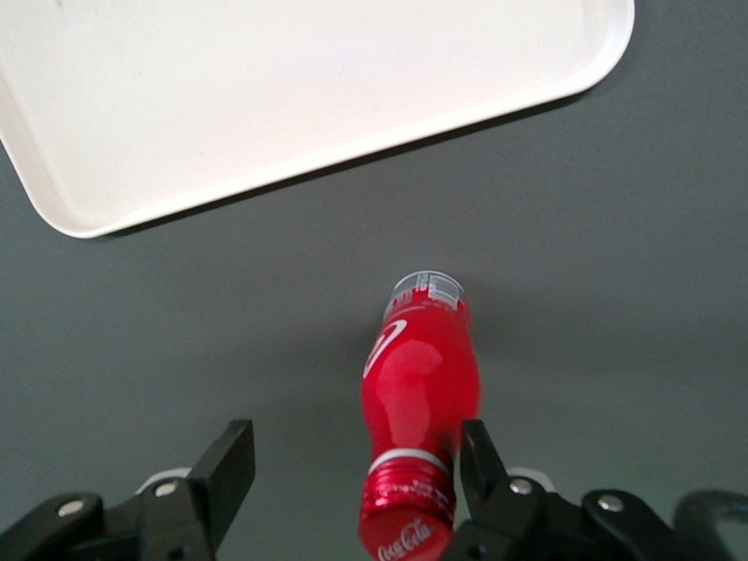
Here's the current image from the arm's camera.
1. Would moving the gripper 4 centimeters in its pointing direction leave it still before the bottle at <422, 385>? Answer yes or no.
no
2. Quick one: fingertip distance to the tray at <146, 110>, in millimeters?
About 246 millimeters straight-line.
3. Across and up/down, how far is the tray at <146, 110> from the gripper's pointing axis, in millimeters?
The gripper should go 138 millimeters to the left and 143 millimeters up.
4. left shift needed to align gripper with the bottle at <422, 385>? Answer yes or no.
no
